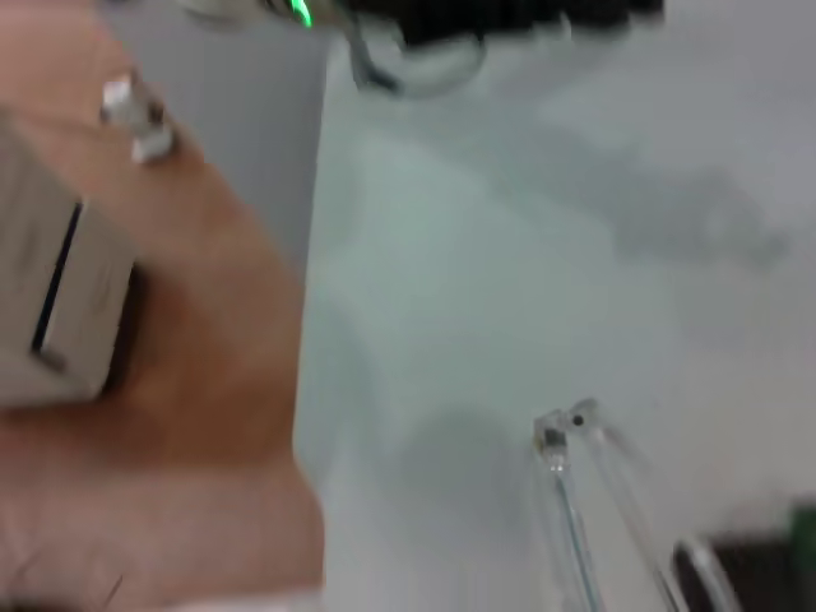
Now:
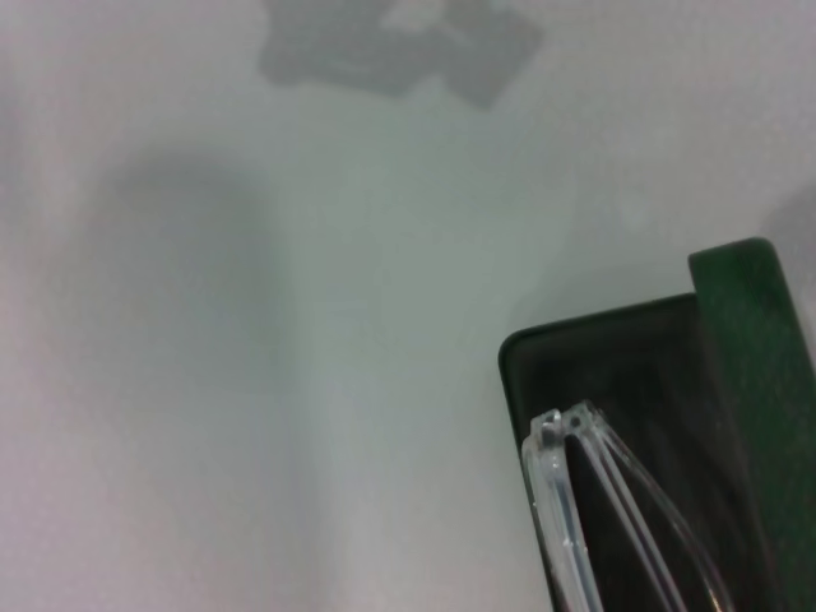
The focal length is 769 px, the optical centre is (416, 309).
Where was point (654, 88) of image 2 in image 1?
[757, 442]
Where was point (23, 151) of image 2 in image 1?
[367, 421]
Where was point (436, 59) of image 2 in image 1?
[623, 405]
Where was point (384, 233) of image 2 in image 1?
[585, 502]
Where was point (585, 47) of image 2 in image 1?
[715, 412]
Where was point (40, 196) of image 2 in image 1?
[374, 449]
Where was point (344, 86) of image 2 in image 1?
[565, 411]
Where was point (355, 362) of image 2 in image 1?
[562, 581]
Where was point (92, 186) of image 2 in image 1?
[407, 448]
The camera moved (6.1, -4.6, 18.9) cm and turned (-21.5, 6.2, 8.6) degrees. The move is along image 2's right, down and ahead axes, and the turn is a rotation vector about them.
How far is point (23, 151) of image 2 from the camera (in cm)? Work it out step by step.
In image 1: (367, 421)
Lens distortion: small
Corrected for the turn = (367, 421) rotated by (21.5, -6.2, -8.6) degrees = (276, 142)
Parallax in x = 276 − 23 = 253 px
Pixels from centre = 276 − 416 = -140 px
Depth = (focal length × move right − pixels from centre × move ahead) ÷ parallax = (769 × 6.1 − (-140) × 18.9) ÷ 253 = (4690.9 − (-2646)) ÷ 253 = 7336.9 ÷ 253 = 29.0 cm
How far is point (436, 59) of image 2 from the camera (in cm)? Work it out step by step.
In image 1: (623, 405)
Lens distortion: small
Corrected for the turn = (623, 405) rotated by (21.5, -6.2, -8.6) degrees = (530, 87)
Parallax in x = 530 − 436 = 94 px
Pixels from centre = 530 − 416 = 114 px
Depth = (focal length × move right − pixels from centre × move ahead) ÷ parallax = (769 × 6.1 − 114 × 18.9) ÷ 94 = (4690.9 − 2154.6) ÷ 94 = 2536.3 ÷ 94 = 27.0 cm
